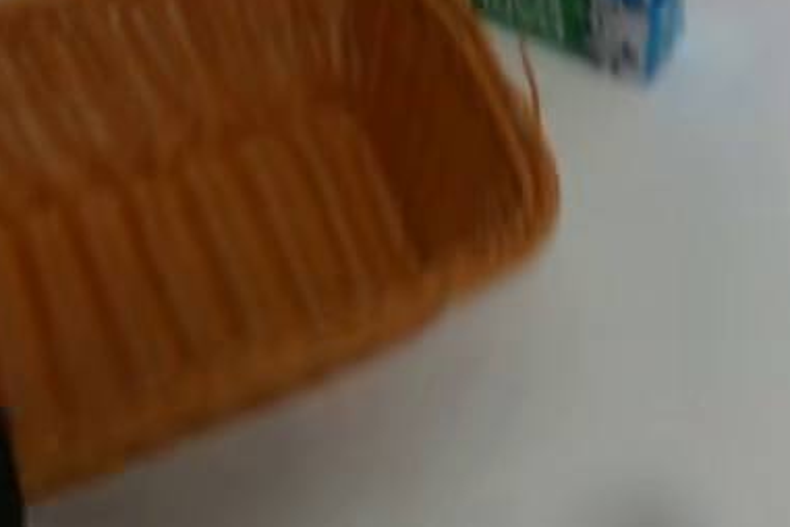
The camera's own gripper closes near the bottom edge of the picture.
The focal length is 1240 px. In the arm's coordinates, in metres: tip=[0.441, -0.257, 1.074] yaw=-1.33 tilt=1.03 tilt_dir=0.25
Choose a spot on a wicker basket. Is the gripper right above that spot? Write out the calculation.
Wicker basket: pixel (175, 175)
Spot straight below the gripper: below the image
Offset right in the image: about -0.154 m
Offset up in the image: about 0.270 m
Image right, in the arm's axes = (cos(yaw), sin(yaw)) = (cos(-1.33), sin(-1.33)) = (0.238, -0.971)
Image up, in the arm's axes = (-sin(yaw), cos(yaw)) = (0.971, 0.238)
Move = offset right * image right + offset up * image up = -0.154 * (0.238, -0.971) + 0.270 * (0.971, 0.238) = (0.226, 0.214) m
Goal = tip + move = (0.441, -0.257) + (0.226, 0.214) = (0.667, -0.043) m
Distance to move = sqrt(0.226^2 + 0.214^2) = 0.311 m
Lined up (within 0.02 m)? 0.311 >= 0.02, so no
